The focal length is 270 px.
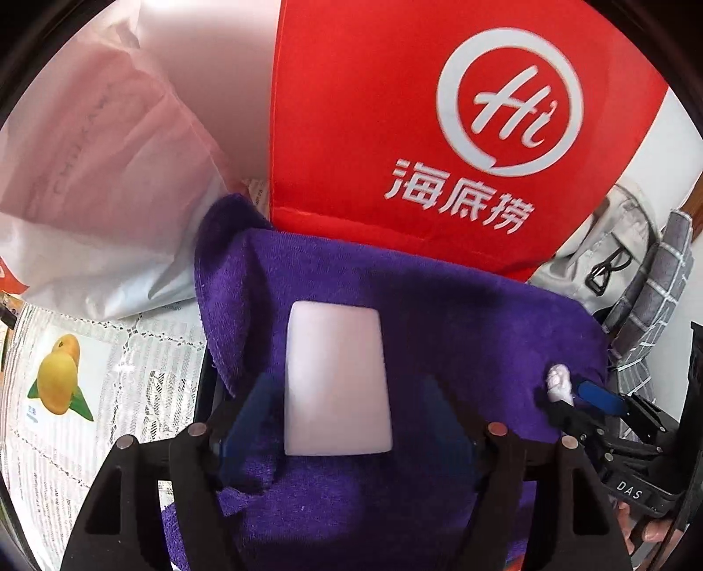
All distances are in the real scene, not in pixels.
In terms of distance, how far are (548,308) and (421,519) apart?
21.3cm

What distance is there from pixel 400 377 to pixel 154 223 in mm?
170

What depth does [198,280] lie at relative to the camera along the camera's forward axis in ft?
0.460

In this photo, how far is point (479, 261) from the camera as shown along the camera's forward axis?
182 mm

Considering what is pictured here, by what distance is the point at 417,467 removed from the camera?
0.140 m

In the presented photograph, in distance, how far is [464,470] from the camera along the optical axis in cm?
6.7

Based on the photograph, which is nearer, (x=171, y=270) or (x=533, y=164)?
(x=533, y=164)

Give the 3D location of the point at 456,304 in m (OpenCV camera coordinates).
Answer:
(0.084, -0.001, 0.196)

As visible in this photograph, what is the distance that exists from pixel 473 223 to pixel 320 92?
0.118 meters

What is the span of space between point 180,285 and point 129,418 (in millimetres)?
93

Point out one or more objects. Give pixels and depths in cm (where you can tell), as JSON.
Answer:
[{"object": "white plastic bag", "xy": [88, 198]}, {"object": "purple terry towel", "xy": [440, 299], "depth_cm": 19.2}, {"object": "white round logo", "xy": [448, 96], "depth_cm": 8.6}, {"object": "pale white rectangular soft block", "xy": [336, 387], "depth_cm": 12.5}, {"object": "lace table cover", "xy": [132, 374]}]

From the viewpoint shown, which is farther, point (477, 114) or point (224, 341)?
point (224, 341)

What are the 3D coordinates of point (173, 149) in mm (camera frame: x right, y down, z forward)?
(-86, -77, 96)

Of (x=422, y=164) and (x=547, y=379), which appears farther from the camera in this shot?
(x=547, y=379)

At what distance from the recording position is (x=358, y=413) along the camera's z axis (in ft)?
0.400

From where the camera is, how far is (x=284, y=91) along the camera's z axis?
0.091 meters

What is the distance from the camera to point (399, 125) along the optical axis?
0.339ft

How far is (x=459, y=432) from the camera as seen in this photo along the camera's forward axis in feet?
0.245
